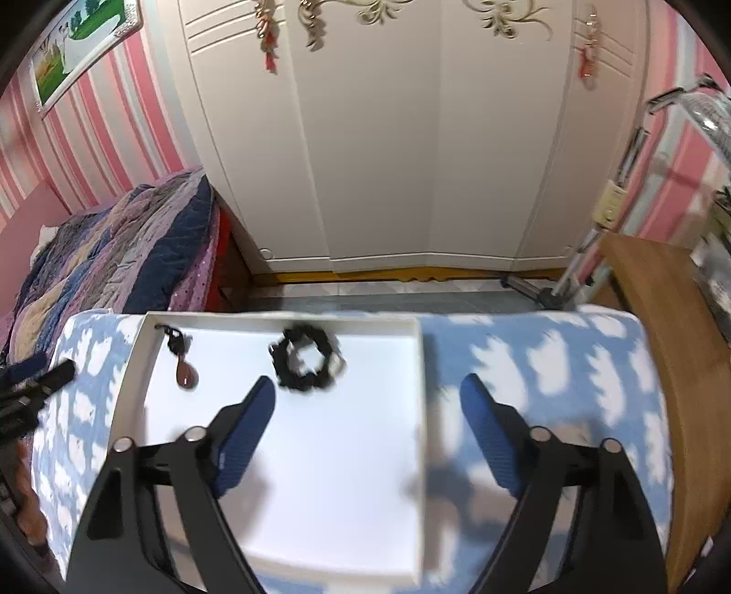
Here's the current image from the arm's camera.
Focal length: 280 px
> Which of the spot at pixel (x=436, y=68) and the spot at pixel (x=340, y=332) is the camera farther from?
the spot at pixel (x=436, y=68)
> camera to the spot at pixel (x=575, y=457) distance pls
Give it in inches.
2.2 inches
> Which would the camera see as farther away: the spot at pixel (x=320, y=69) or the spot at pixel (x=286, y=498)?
the spot at pixel (x=320, y=69)
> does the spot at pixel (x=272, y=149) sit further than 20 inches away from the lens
yes
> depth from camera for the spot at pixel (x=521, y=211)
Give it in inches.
35.9 inches
